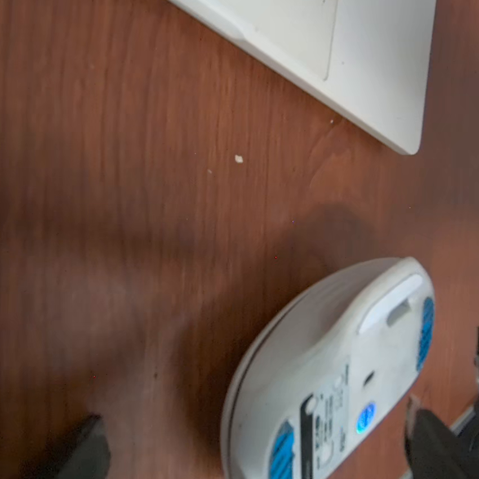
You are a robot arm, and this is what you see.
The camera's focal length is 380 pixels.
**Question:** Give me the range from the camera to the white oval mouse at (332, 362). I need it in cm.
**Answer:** 12 cm

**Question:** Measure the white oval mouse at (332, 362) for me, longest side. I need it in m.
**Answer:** 0.10 m

